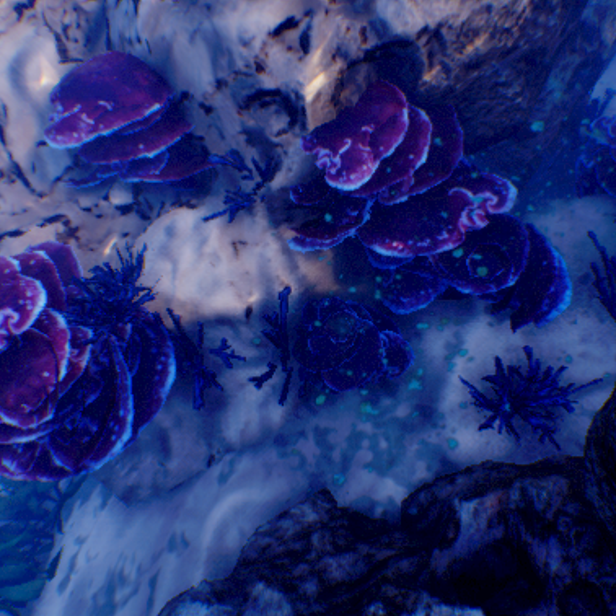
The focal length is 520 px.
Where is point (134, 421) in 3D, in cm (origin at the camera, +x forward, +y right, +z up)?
(311, -100, -66)

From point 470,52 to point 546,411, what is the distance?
93.8 inches

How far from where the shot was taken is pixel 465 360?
356 centimetres

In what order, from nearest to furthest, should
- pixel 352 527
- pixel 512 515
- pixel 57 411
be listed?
1. pixel 512 515
2. pixel 352 527
3. pixel 57 411

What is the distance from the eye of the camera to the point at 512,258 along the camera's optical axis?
3.55 metres

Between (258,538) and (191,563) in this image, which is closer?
(258,538)

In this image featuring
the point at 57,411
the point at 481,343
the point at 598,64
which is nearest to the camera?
the point at 57,411

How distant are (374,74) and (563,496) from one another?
2802 mm

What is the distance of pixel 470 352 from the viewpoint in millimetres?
3595

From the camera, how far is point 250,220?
394 centimetres

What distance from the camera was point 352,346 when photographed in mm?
3641

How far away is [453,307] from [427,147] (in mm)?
1207

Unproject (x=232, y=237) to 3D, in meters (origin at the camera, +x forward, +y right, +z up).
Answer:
(3.96, -0.56, 0.53)

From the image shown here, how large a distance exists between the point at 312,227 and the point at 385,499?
6.31 ft

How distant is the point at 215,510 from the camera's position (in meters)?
3.47

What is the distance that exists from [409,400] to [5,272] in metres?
2.71

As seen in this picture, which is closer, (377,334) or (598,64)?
(377,334)

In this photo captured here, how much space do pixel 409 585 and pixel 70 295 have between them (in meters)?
2.87

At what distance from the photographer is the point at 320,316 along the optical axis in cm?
383

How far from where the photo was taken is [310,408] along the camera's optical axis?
370cm

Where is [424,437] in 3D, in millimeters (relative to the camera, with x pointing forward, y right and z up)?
(3206, 732, -804)

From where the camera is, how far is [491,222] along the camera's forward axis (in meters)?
3.62

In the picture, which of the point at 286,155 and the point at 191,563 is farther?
the point at 286,155
